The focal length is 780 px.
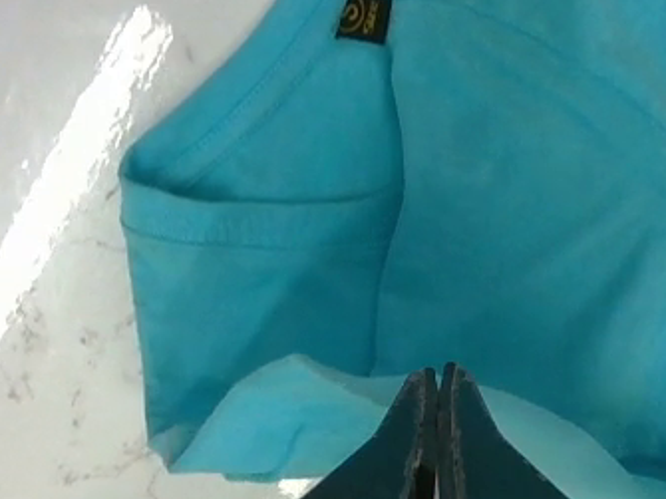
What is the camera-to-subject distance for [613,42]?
0.278 m

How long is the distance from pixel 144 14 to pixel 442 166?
0.111 m

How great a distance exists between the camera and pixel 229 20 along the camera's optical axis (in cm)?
27.1

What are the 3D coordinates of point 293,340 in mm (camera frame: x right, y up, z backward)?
(-14, -35, -299)

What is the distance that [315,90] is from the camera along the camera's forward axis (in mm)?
276

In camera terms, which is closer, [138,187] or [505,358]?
[138,187]

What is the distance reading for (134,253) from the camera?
11.15 inches

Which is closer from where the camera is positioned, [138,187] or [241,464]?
[138,187]

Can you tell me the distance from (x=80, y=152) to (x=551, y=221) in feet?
0.556

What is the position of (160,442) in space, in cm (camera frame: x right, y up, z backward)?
(-6.5, -7.4, -30.6)

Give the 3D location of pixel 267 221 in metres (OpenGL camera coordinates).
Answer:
(-0.022, 0.010, -0.286)

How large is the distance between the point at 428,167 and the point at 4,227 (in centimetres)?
14.7

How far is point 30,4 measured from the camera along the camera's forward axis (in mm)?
267

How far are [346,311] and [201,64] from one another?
0.332 feet

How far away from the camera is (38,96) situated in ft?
0.897

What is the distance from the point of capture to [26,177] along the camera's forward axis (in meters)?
0.280

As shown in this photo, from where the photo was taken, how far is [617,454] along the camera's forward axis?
32.1 centimetres

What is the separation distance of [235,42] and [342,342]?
0.115m

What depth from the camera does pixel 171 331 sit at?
0.295m

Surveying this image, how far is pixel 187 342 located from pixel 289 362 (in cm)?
4.6
